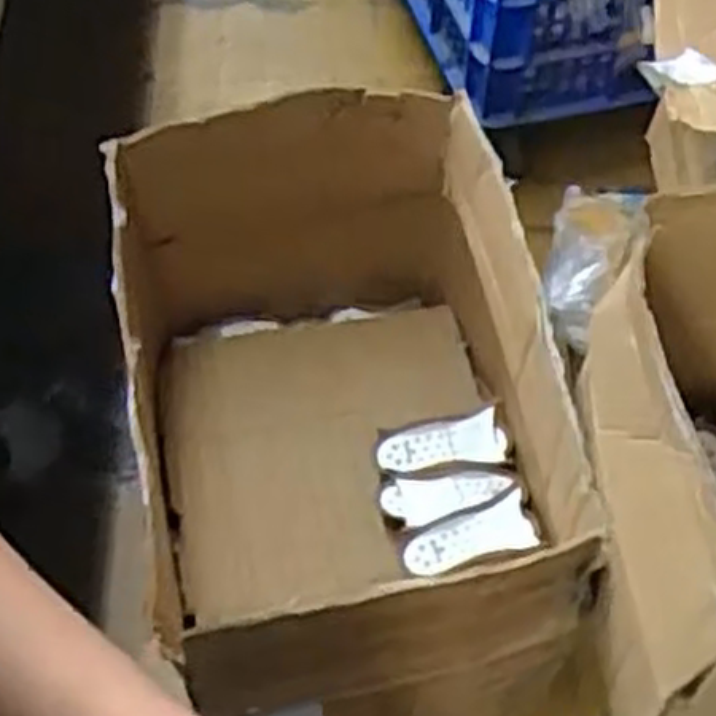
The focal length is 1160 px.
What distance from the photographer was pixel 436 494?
1546 mm

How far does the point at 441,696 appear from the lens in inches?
49.74

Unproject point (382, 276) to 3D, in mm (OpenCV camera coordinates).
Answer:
(36, -119, 1675)

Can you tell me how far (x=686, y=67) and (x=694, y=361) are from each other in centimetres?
32.5

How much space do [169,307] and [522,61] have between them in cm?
64.7

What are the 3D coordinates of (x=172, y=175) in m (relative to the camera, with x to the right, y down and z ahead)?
(-0.234, -0.230, 1.465)

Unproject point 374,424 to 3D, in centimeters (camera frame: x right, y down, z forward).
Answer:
(2.4, 9.0, 161.7)

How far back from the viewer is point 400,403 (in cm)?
163.2

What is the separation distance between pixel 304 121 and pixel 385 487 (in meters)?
0.498

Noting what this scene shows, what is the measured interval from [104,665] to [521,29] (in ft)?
4.587

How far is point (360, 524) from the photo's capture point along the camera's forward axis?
5.359 ft

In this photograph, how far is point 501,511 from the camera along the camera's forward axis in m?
1.518

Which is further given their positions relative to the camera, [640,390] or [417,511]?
[417,511]

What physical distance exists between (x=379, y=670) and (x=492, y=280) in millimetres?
483

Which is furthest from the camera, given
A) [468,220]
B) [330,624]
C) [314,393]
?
[314,393]

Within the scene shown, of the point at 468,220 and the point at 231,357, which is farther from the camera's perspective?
the point at 231,357

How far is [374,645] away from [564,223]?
2.226ft

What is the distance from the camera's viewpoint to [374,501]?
5.113 feet

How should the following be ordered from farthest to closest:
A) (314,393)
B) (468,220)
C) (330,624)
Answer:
(314,393), (468,220), (330,624)

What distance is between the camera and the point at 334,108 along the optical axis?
1.386 metres

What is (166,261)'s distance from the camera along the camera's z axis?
1.614 metres

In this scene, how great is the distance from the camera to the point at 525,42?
5.595ft
